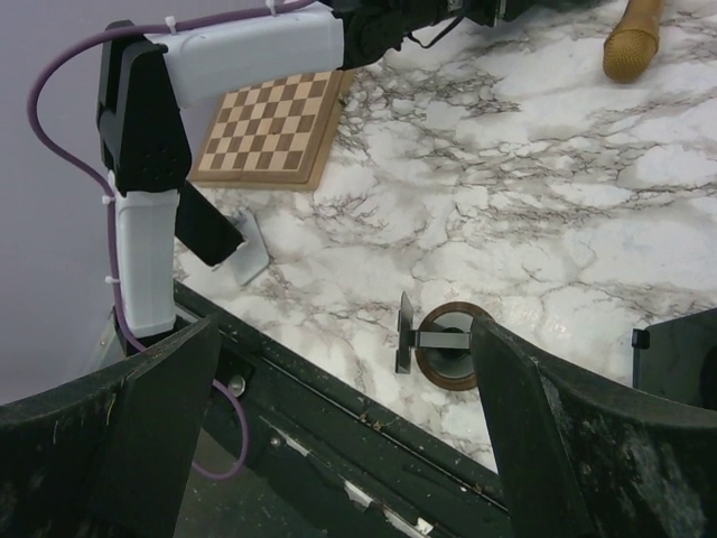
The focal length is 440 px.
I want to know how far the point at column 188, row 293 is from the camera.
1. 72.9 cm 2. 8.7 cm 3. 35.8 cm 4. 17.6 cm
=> 1
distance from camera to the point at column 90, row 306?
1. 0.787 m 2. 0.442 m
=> 1
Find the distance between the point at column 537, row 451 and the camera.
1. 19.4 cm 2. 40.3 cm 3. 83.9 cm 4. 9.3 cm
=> 4
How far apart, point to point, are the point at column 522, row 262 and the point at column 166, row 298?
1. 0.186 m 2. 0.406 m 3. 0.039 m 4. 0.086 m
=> 2
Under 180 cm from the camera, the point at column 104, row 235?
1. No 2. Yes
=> 2
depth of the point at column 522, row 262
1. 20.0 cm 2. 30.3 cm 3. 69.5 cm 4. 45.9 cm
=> 4
